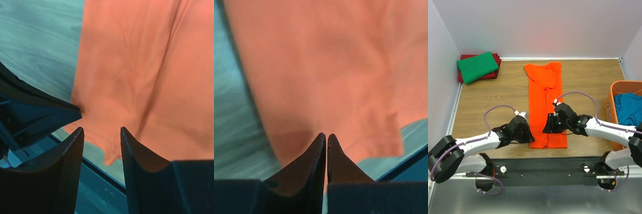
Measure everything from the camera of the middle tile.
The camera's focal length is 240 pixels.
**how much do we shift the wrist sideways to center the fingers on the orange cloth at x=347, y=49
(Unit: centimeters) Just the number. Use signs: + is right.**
1.4

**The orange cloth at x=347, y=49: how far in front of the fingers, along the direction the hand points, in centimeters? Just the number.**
5.8

